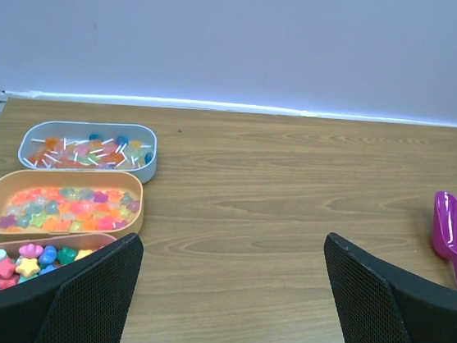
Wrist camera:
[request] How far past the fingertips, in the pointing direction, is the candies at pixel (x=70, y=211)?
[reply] It's 0.189 meters.
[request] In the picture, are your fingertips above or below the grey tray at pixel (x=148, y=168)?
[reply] The fingertips appear below the grey tray at pixel (x=148, y=168) in the picture.
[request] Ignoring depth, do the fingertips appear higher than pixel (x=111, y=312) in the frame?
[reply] Yes.
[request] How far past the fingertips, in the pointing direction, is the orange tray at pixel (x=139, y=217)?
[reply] It's 0.176 meters.
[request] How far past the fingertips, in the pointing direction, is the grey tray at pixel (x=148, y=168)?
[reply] It's 0.269 meters.
